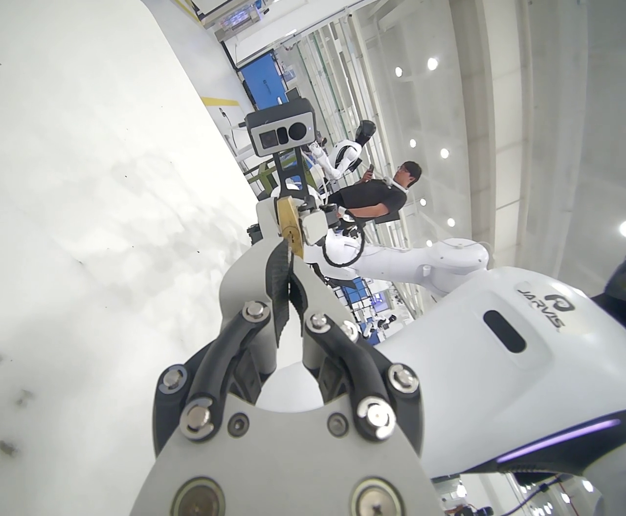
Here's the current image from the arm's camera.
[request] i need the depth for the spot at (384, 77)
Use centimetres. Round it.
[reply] Around 466 cm.
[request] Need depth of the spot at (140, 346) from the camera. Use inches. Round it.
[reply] Around 7 in.
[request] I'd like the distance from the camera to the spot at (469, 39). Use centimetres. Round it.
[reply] Around 301 cm.
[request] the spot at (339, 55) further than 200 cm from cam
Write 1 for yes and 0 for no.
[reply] 1
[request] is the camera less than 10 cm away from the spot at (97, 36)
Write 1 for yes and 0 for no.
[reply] 0
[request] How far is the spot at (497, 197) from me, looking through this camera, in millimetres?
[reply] Around 3904 mm.
